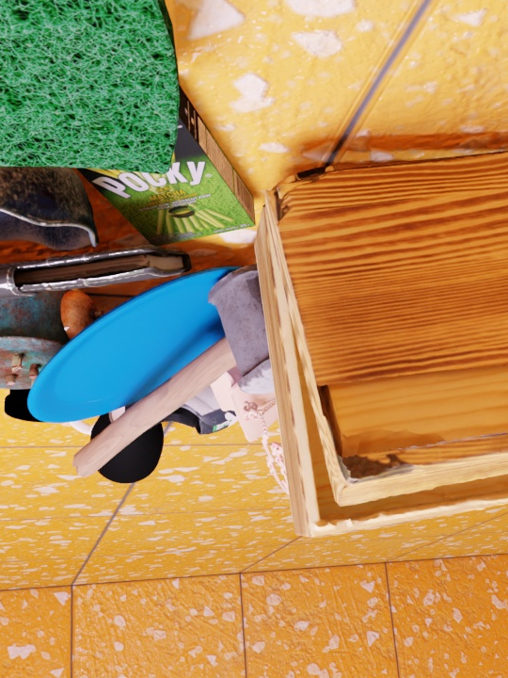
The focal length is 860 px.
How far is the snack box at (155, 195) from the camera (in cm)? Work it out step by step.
Edge pixels: (79, 169), (254, 224)
True size ≈ 12.2 cm
Apparent size = √((254 - 79)² + (224 - 169)²) = 183 px
Depth = focal length · true size / apparent size = 860 · 12.2 / 183 = 57.3 cm
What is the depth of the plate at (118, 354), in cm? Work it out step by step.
Edge pixels: (28, 405), (233, 268)
True size ≈ 21.6 cm
Apparent size = √((233 - 28)² + (405 - 268)²) = 247 px
Depth = focal length · true size / apparent size = 860 · 21.6 / 247 = 75.2 cm
